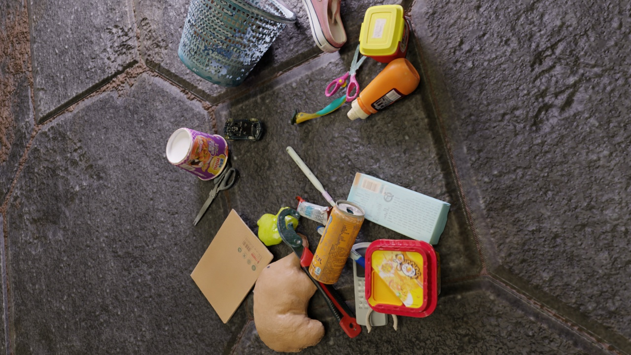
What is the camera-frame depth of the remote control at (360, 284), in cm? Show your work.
Edges: (361, 242), (374, 326)
Real size across the line of sight ≈ 15.6 cm
Size in pixels = √((374 − 361)² + (326 − 242)²) = 85 px
Focal length ≈ 450 px
Depth = focal length × real size ÷ size in pixels = 450 × 15.6 ÷ 85 = 82.6 cm
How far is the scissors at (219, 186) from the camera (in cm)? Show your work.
Edges: (238, 170), (193, 222)
Real size across the line of sight ≈ 15.9 cm
Size in pixels = √((238 − 193)² + (222 − 170)²) = 69 px
Depth = focal length × real size ÷ size in pixels = 450 × 15.9 ÷ 69 = 103.7 cm
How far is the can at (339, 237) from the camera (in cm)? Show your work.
Edges: (353, 202), (321, 282)
Real size across the line of sight ≈ 15.3 cm
Size in pixels = √((353 − 321)² + (282 − 202)²) = 86 px
Depth = focal length × real size ÷ size in pixels = 450 × 15.3 ÷ 86 = 80.1 cm
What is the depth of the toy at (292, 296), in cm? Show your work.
Edges: (292, 252), (292, 352)
Real size across the line of sight ≈ 19.5 cm
Size in pixels = 352 − 252 = 100 px
Depth = focal length × real size ÷ size in pixels = 450 × 19.5 ÷ 100 = 87.8 cm
